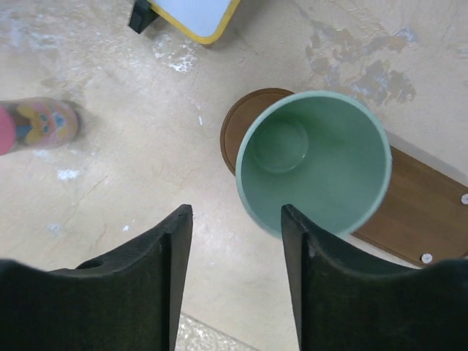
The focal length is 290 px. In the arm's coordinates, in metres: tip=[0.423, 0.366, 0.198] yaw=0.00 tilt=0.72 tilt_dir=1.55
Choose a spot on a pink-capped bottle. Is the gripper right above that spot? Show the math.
Pink-capped bottle: at (34, 122)
Spot straight below the gripper: (236, 203)
Gap right in the image: about -0.164 m
Gap up in the image: about 0.049 m
Image right, in the arm's axes = (cos(yaw), sin(yaw)) = (cos(0.00), sin(0.00)) = (1.000, 0.000)
Image up, in the arm's axes = (-sin(yaw), cos(yaw)) = (0.000, 1.000)
Move = gap right * image right + gap up * image up = -0.164 * (1.000, 0.000) + 0.049 * (0.000, 1.000) = (-0.164, 0.049) m
Target = tip + move = (0.423, 0.366) + (-0.164, 0.049) = (0.259, 0.415) m
Distance to move = sqrt((-0.164)^2 + 0.049^2) = 0.171 m
Lined up (within 0.02 m)? 0.171 >= 0.02, so no
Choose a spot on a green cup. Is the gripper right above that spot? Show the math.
Green cup: at (314, 153)
Spot straight below the gripper: (236, 203)
Gap right in the image: about 0.072 m
Gap up in the image: about 0.019 m
Image right, in the arm's axes = (cos(yaw), sin(yaw)) = (cos(0.00), sin(0.00)) = (1.000, 0.000)
Image up, in the arm's axes = (-sin(yaw), cos(yaw)) = (0.000, 1.000)
Move = gap right * image right + gap up * image up = 0.072 * (1.000, 0.000) + 0.019 * (0.000, 1.000) = (0.072, 0.019) m
Target = tip + move = (0.423, 0.366) + (0.072, 0.019) = (0.495, 0.385) m
Distance to move = sqrt(0.072^2 + 0.019^2) = 0.074 m
Lined up (within 0.02 m)? 0.074 >= 0.02, so no
